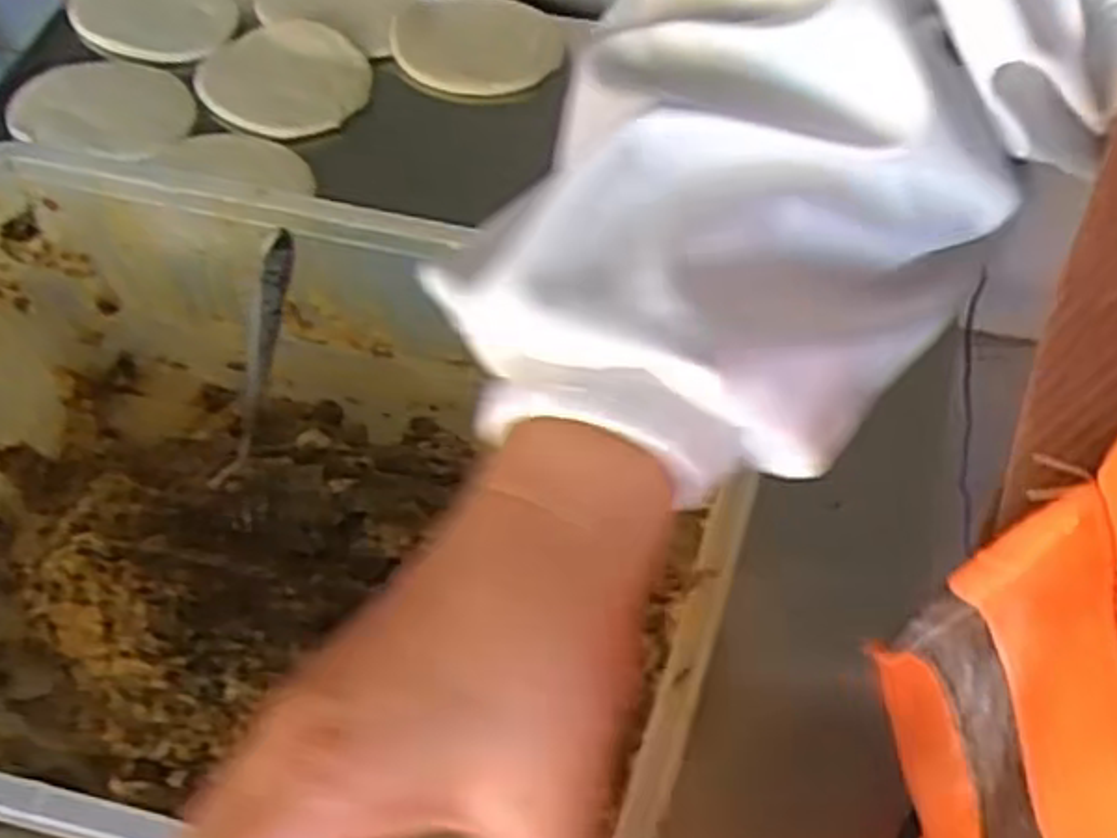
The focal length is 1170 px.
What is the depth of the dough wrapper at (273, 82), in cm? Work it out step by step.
Edges: (194, 91), (373, 71)
True span ≈ 11.2 cm
Apparent span = √((373 − 194)² + (91 − 71)²) = 180 px
Distance from the camera = focal length × true span ÷ apparent span = 1170 × 11.2 ÷ 180 = 72.8 cm
